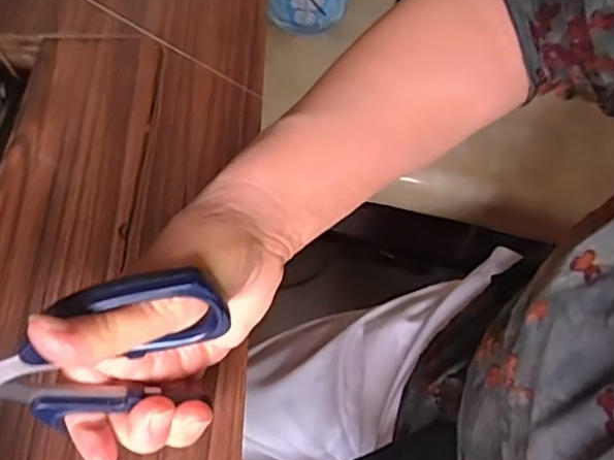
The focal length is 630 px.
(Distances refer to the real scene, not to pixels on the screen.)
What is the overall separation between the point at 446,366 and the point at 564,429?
6.84 inches

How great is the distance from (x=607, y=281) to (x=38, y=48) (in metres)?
0.423

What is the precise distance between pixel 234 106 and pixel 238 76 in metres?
0.035

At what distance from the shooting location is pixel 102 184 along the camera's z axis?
15.37 inches

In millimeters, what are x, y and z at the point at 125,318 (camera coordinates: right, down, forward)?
(-64, 31, 209)

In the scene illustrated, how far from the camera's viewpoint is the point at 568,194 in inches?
28.61

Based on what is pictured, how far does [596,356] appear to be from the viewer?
247 millimetres

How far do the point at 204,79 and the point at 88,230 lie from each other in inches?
5.41

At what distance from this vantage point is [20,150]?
405mm

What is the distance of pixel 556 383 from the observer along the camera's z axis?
0.260 metres

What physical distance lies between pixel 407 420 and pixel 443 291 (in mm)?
150

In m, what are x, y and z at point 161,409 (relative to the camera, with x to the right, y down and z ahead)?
(-0.063, 0.077, 0.257)

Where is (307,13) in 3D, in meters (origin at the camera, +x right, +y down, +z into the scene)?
(-0.006, -0.283, 0.855)

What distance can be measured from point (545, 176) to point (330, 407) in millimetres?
377

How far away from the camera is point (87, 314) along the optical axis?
0.682 ft

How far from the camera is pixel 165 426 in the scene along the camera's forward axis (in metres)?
0.258

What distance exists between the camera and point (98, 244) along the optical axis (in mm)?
363

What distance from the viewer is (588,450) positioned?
24.0cm
